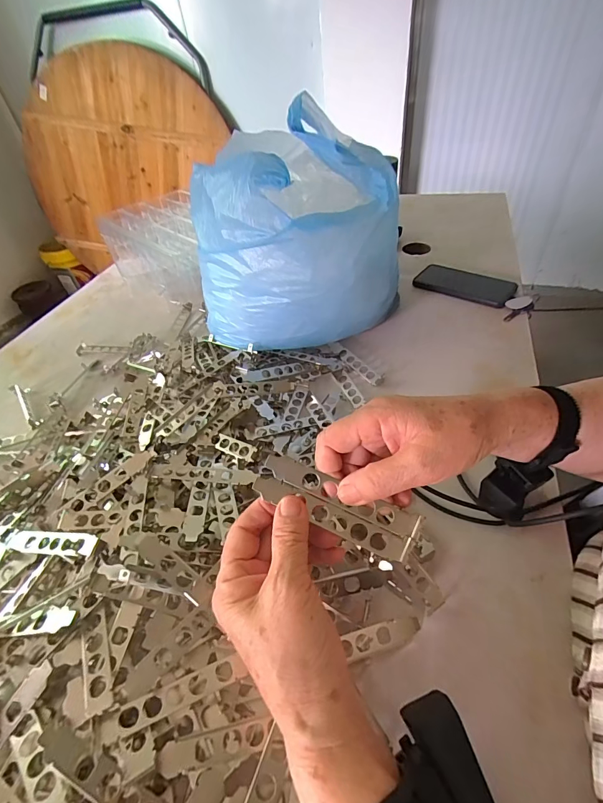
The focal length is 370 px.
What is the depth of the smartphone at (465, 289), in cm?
66.7
